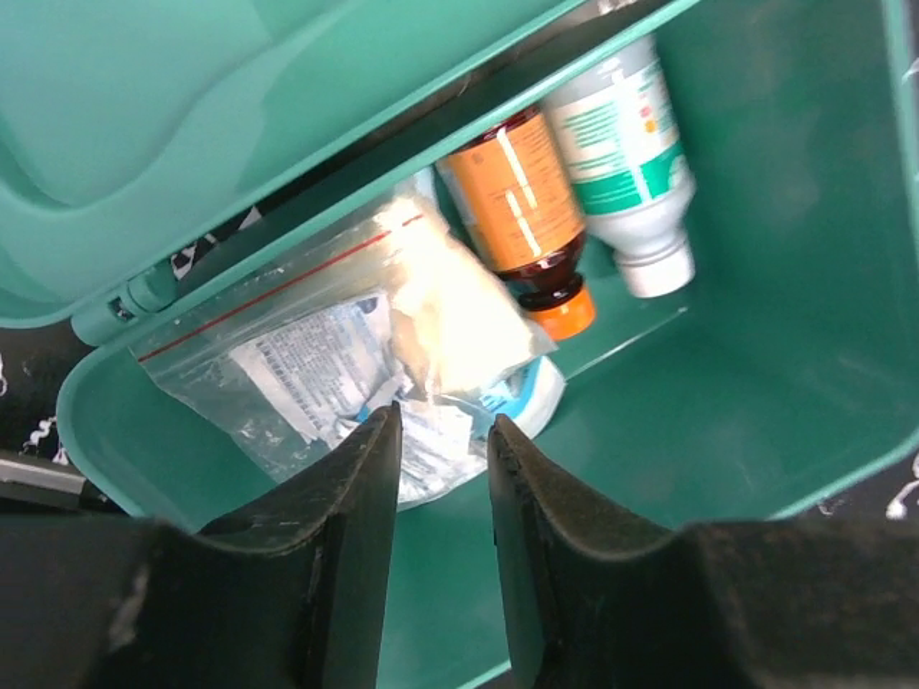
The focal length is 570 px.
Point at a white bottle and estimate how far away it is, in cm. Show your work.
Pixel: (610, 115)
Opposite edges: (574, 189), (683, 157)
Size in the image = sqrt((683 - 574)**2 + (189 - 157)**2) = 114 px
Actual size ~ 4.1 cm
Distance = focal length * actual size / size in the image = 570 * 4.1 / 114 = 20.5 cm
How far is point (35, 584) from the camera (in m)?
0.031
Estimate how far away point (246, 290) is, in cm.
17.5
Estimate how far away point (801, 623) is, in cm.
2.9
